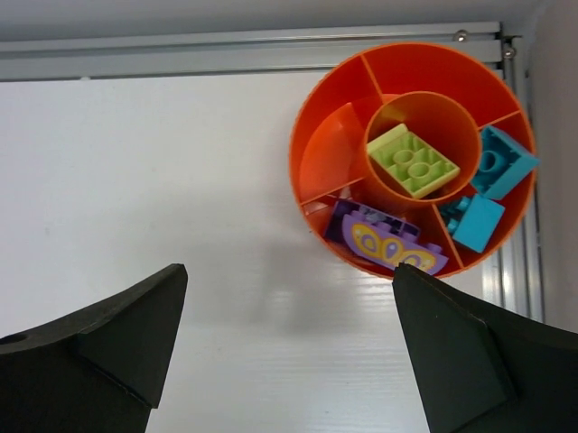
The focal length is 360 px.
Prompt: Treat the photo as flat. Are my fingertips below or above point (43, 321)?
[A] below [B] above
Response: B

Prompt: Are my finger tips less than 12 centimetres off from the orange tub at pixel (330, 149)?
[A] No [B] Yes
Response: A

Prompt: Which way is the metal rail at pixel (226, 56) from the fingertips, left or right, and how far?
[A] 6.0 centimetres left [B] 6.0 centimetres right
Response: A

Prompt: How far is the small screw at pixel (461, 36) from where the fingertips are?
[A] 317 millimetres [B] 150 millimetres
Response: A

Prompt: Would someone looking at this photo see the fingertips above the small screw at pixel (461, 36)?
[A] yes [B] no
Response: B

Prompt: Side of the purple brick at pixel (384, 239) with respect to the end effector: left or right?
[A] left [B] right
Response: B

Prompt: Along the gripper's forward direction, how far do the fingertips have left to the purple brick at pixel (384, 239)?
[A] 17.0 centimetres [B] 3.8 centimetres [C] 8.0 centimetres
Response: B

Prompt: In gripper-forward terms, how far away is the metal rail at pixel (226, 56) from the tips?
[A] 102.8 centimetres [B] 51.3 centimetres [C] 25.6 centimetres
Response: C

